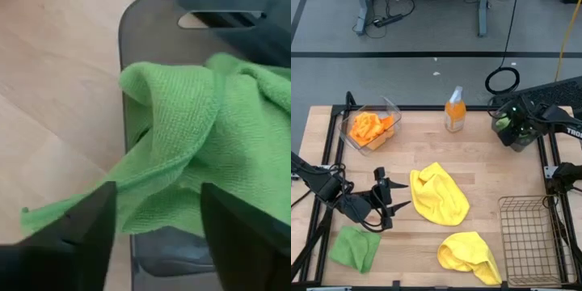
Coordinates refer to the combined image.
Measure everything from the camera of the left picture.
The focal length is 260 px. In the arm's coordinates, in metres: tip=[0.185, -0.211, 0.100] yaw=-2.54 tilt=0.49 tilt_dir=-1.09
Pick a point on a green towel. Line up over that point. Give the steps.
Green towel: pixel (264, 154)
Going straight down, the gripper lands at: (155, 189)
Gap right in the picture ≈ 0.063 m
Gap up in the picture ≈ 0.019 m
Picture right, in the arm's axes = (cos(yaw), sin(yaw)) = (cos(-2.54), sin(-2.54)) = (-0.824, -0.566)
Picture up, in the arm's axes = (-sin(yaw), cos(yaw)) = (0.566, -0.824)
Move = gap right × picture right + gap up × picture up = 0.063 × (-0.824, -0.566) + 0.019 × (0.566, -0.824) = (-0.041, -0.051) m
Target = tip + move = (0.185, -0.211) + (-0.041, -0.051) = (0.144, -0.262) m
Distance to move = √((-0.041)² + (-0.051)²) = 0.065 m
Lined up to begin with (within 0.02 m)? 0.065 ≥ 0.02, so no
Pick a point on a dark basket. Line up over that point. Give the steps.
Dark basket: pixel (151, 33)
Going straight down, the gripper lands at: (155, 189)
Gap right in the picture ≈ 0.008 m
Gap up in the picture ≈ 0.129 m
Picture right, in the arm's axes = (cos(yaw), sin(yaw)) = (cos(-2.54), sin(-2.54)) = (-0.824, -0.566)
Picture up, in the arm's axes = (-sin(yaw), cos(yaw)) = (0.566, -0.824)
Move = gap right × picture right + gap up × picture up = 0.008 × (-0.824, -0.566) + 0.129 × (0.566, -0.824) = (0.066, -0.111) m
Target = tip + move = (0.185, -0.211) + (0.066, -0.111) = (0.251, -0.322) m
Distance to move = √(0.066² + (-0.111)²) = 0.129 m
Lined up to begin with (within 0.02 m)? 0.129 ≥ 0.02, so no
